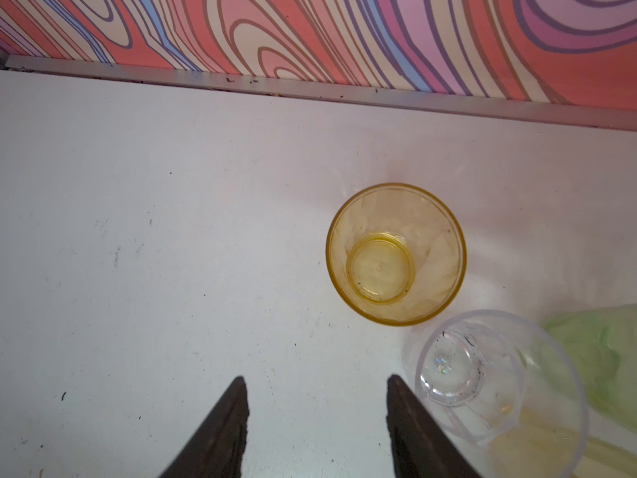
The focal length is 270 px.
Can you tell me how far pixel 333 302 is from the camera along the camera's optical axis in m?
0.25

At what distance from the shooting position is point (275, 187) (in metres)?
0.28

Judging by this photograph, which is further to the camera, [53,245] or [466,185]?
[53,245]

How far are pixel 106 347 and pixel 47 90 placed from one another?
350 millimetres

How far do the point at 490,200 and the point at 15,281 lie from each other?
0.52m

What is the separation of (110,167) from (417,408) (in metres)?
0.39

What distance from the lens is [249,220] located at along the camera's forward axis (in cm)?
28.0

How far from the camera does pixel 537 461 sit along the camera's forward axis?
0.14m

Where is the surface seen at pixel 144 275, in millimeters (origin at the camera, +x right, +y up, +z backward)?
(-186, -37, -282)

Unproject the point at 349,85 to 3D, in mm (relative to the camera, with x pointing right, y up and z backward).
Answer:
(37, 171, -319)

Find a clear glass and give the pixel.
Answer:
[495, 381]

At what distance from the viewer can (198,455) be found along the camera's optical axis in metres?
0.06

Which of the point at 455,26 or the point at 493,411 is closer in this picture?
the point at 493,411

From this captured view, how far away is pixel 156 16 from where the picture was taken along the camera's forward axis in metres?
0.29

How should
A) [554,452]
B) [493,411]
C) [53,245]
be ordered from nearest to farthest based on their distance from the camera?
[554,452] < [493,411] < [53,245]

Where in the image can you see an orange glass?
(396,254)

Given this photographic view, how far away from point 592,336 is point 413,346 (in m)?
0.11

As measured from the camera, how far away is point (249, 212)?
0.927 feet

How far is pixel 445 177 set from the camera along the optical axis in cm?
26.5
